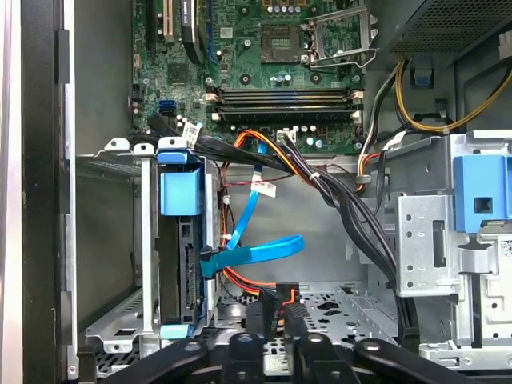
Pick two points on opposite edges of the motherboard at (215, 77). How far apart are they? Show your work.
Physical size ≈ 24.3 cm
Edge pixels: (134, 77), (362, 77)
Size in pixels = 362 - 134 = 228 px
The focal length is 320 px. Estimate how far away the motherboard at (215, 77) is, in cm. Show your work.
Distance from the camera = focal length * physical size / size in pixels = 320 * 24.3 / 228 = 34.1 cm
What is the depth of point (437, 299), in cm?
20.6
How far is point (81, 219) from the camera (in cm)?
23.5
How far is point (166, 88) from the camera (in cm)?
33.6
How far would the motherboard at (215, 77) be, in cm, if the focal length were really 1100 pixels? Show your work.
Distance from the camera = focal length * physical size / size in pixels = 1100 * 24.3 / 228 = 117.2 cm
